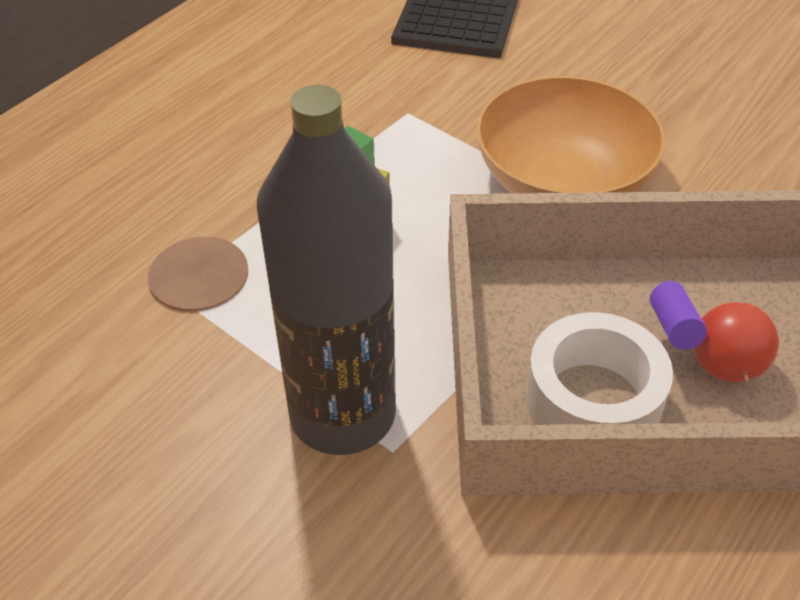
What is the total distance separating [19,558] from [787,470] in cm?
57.1

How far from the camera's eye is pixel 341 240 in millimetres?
616

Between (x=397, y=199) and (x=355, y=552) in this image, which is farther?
(x=397, y=199)

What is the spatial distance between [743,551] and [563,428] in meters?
0.164

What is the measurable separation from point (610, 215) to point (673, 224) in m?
0.059

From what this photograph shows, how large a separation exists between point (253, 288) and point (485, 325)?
0.703 feet

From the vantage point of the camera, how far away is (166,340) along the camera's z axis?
86.9cm

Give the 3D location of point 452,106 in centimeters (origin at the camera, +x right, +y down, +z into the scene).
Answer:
(5.7, -21.2, 108.9)

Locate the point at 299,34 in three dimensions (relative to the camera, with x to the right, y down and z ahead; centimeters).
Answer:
(-11.9, -31.6, 118.5)

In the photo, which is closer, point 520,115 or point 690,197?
point 690,197

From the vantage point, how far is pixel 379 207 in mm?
628

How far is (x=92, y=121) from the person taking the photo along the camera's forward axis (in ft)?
3.530

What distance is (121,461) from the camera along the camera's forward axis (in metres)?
0.786

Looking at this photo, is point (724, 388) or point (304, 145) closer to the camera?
point (304, 145)

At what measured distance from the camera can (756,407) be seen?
0.813 m

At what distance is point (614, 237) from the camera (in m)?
0.905

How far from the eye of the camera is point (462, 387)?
2.424 ft
